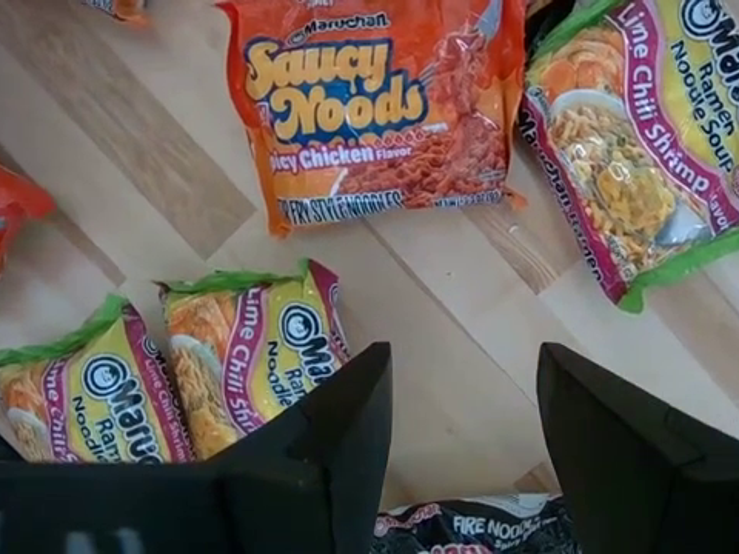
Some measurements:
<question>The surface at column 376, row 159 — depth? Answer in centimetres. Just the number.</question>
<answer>23.8</answer>
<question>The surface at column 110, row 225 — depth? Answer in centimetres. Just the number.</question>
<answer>31.7</answer>
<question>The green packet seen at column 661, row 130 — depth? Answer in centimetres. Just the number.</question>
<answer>22.8</answer>
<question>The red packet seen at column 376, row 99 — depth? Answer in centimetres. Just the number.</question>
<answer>23.4</answer>
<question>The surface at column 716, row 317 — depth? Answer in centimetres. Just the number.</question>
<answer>26.5</answer>
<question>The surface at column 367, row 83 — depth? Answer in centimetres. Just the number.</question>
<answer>23.4</answer>
